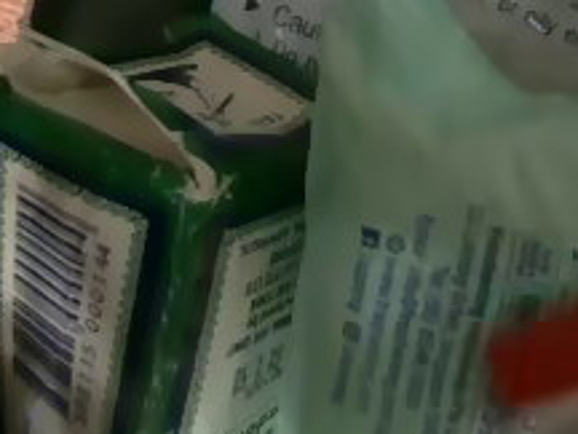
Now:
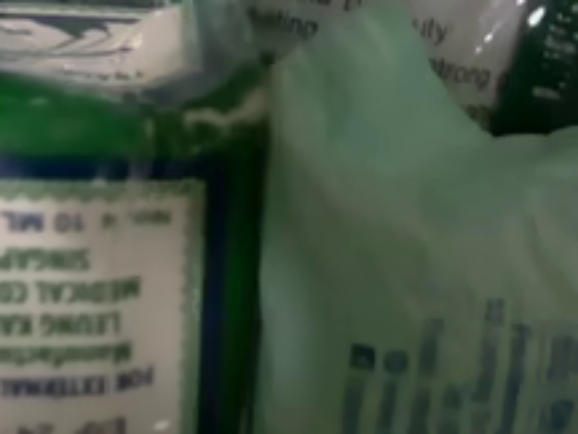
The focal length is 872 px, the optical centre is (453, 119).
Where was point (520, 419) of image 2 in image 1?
moved
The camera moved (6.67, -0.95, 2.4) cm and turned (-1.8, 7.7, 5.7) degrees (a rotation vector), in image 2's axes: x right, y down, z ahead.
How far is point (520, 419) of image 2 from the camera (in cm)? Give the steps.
Same point in image 1: it moved, so can't triangulate
Depth ≈ 6.7 cm
